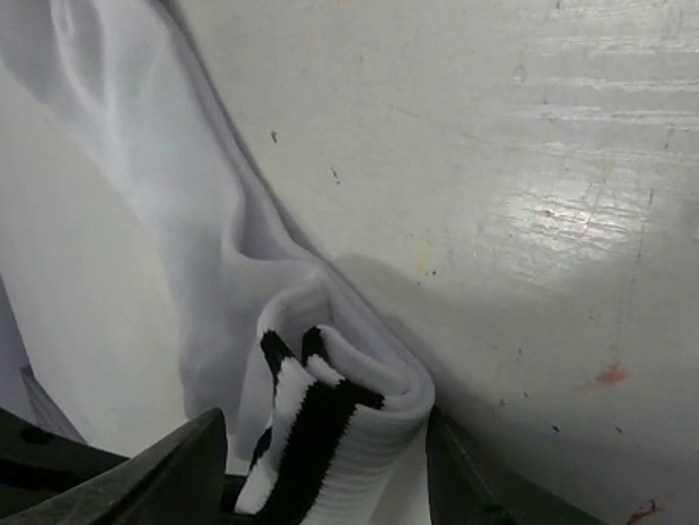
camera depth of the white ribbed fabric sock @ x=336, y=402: 13 cm
